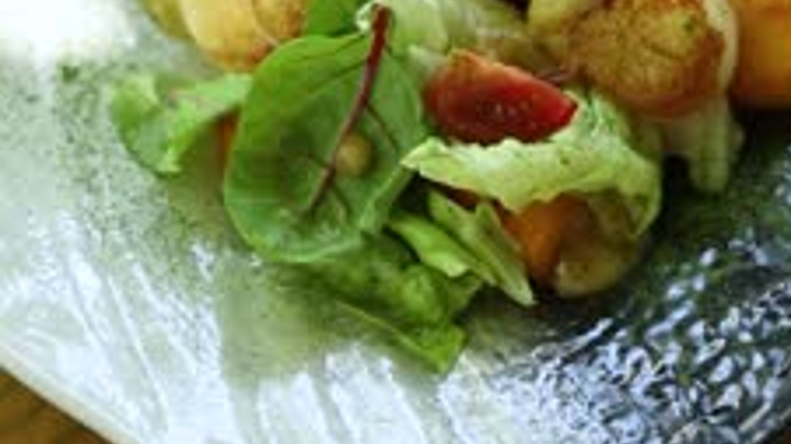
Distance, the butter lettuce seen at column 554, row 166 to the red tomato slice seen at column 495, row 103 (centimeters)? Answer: I get 2.0 cm.
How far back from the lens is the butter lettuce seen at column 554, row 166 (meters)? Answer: It's 0.601 m away.
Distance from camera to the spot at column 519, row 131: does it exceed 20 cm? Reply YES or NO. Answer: YES.
